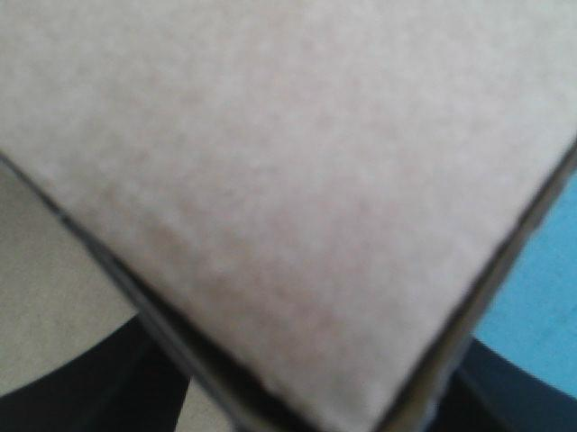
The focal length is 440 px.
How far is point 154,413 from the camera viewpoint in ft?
0.288

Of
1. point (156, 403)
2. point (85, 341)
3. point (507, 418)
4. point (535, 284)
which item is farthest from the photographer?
point (85, 341)

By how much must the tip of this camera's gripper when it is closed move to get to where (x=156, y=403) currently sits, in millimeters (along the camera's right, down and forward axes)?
(-27, 9, -33)

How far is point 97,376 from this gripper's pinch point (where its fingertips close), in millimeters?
59

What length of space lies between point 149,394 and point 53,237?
0.210 metres

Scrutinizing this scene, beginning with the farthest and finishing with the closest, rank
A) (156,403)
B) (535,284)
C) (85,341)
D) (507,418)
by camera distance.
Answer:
(85,341), (535,284), (156,403), (507,418)

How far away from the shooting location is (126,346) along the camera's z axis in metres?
0.084

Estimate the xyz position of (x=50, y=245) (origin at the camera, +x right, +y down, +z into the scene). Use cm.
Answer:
(-13.8, 2.9, 26.2)

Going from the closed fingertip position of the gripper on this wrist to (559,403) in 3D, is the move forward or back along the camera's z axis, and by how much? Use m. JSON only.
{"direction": "back", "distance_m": 0.055}

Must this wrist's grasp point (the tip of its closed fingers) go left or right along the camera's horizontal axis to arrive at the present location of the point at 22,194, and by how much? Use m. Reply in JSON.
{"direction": "left", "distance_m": 0.159}

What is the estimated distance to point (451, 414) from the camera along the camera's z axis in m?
0.079

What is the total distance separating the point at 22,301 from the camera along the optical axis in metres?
0.261

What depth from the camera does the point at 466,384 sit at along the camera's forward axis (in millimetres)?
73

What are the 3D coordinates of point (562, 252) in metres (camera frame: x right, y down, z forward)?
(0.132, 0.028, 0.216)

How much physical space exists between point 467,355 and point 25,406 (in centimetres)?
7.3

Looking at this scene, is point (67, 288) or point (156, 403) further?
point (67, 288)

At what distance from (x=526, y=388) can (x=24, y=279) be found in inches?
10.64

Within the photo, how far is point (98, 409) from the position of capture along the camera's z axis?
63 millimetres

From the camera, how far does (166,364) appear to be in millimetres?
95

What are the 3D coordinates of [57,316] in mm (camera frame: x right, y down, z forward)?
(-131, 69, 256)

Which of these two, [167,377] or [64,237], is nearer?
[167,377]

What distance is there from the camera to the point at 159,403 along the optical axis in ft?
0.296

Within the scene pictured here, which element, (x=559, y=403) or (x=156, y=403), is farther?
(x=156, y=403)

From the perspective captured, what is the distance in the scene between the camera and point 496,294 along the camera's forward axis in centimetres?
21.4

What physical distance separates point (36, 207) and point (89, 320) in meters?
0.075

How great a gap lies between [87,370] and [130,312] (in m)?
0.187
